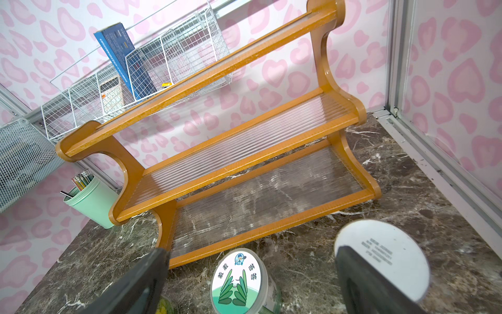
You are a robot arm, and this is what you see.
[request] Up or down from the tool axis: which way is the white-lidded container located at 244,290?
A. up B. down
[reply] B.
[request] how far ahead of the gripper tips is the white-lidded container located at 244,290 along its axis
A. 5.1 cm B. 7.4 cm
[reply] B.
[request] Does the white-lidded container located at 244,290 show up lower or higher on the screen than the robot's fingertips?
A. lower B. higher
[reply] A.
